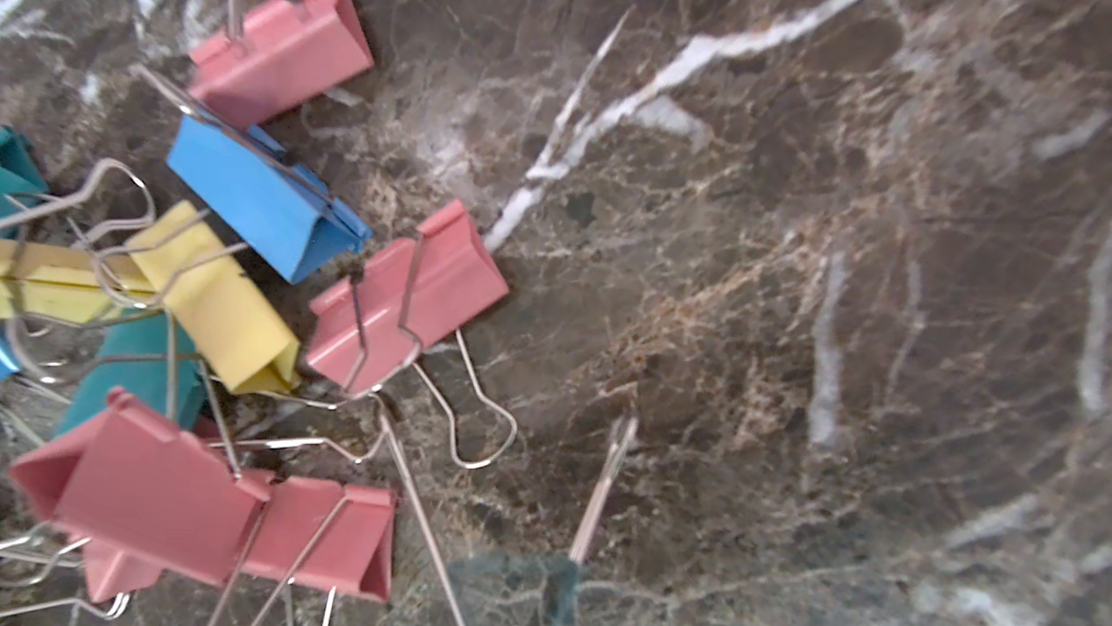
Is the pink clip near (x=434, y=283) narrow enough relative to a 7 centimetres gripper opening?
yes

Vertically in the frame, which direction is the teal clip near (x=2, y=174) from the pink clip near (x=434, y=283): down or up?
up

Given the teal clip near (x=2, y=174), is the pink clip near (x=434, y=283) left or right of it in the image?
right

